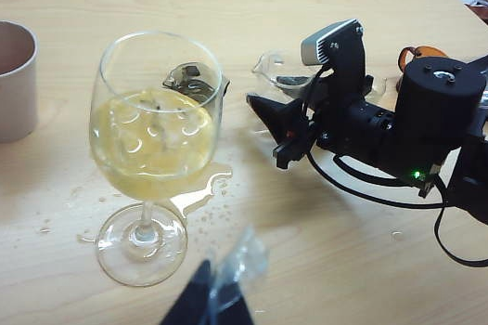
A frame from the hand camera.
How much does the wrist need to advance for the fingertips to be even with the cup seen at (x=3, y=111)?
25.1cm
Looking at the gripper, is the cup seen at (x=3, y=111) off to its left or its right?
left
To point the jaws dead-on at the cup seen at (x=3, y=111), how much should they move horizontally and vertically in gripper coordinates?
left 21.1cm, then down 10.0cm
